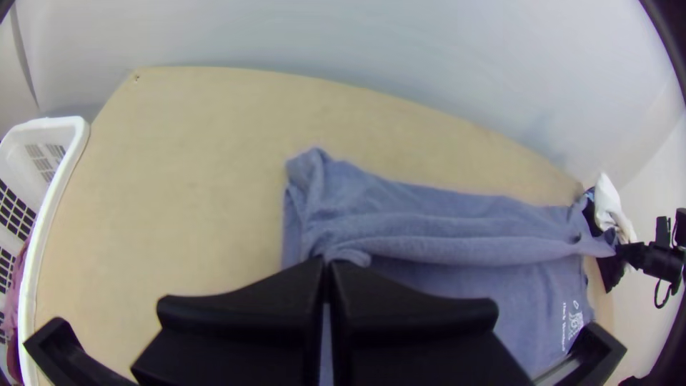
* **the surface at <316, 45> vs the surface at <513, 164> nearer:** surface at <316, 45>
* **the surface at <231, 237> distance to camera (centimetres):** 18.5
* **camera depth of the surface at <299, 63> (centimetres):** 31.7
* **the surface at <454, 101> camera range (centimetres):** 37.6
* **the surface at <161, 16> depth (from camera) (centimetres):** 20.9
